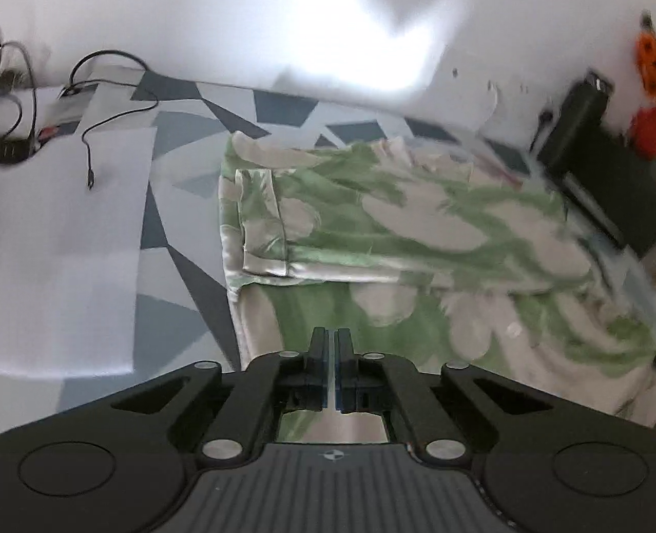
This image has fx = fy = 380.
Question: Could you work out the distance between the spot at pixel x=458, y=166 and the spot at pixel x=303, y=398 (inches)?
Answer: Looks like 22.0in.

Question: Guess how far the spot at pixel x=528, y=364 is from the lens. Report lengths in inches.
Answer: About 12.6in from the camera.

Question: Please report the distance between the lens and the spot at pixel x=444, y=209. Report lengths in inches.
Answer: About 17.5in from the camera.

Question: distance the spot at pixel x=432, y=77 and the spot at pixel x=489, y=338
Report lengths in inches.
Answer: About 19.8in.

